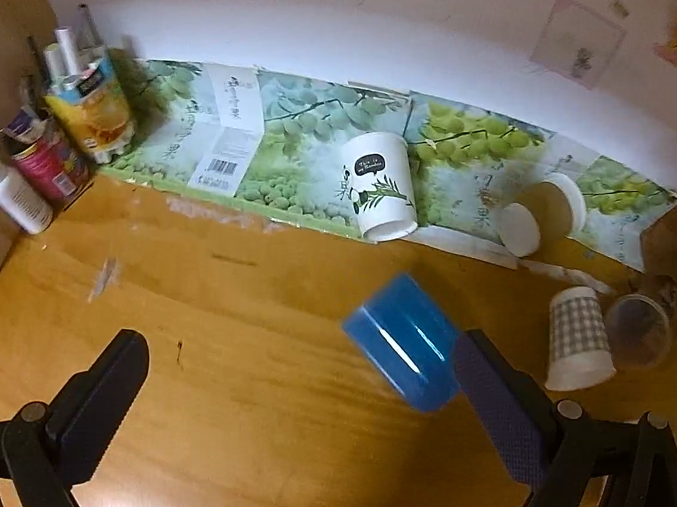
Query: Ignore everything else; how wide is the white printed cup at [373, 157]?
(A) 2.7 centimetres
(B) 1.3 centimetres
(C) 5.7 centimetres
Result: (C) 5.7 centimetres
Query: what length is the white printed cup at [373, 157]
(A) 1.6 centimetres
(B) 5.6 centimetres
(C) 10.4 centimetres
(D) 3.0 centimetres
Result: (C) 10.4 centimetres
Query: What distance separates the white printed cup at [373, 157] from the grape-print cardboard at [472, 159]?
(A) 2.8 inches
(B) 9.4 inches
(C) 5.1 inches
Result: (C) 5.1 inches
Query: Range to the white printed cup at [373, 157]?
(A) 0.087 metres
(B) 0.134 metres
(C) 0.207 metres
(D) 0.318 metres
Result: (D) 0.318 metres
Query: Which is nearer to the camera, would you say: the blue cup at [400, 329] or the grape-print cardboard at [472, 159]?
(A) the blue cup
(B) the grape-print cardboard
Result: (A) the blue cup
